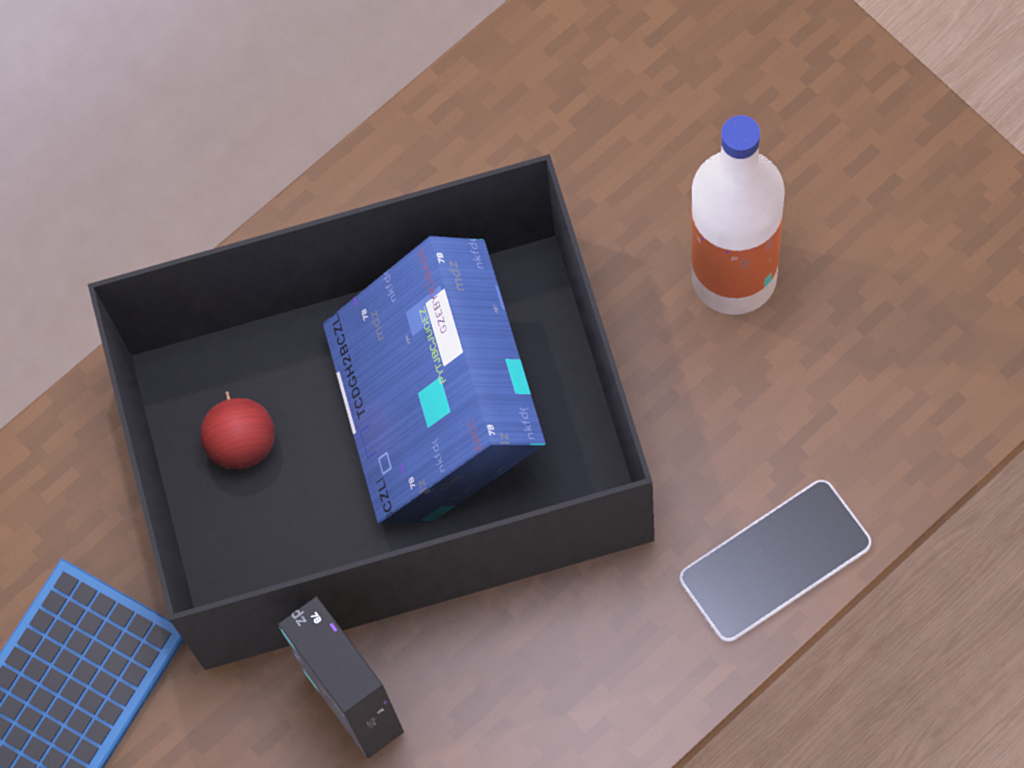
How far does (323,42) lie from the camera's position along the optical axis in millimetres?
3026

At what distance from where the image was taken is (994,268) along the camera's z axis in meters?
2.427

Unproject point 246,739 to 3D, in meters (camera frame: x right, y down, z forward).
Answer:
(-0.224, 0.300, 2.326)

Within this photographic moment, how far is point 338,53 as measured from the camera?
10.085ft

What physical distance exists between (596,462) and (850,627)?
0.777 meters

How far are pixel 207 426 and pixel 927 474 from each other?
24.40 inches

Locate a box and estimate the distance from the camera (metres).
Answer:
(432, 381), 2.286 metres

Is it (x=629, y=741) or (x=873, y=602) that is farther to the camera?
(x=873, y=602)

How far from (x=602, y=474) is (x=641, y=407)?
71mm

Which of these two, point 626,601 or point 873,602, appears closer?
point 626,601

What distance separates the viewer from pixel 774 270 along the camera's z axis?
2.381m

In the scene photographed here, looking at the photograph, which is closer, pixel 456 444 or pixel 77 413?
pixel 456 444

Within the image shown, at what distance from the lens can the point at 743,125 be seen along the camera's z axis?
2158mm

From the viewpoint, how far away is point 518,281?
2447 mm

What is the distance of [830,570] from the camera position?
2.337 meters

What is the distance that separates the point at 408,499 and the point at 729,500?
11.07 inches

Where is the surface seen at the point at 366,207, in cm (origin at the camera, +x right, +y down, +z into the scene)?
(-12.1, -14.7, 229.7)

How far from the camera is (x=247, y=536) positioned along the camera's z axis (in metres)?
2.383
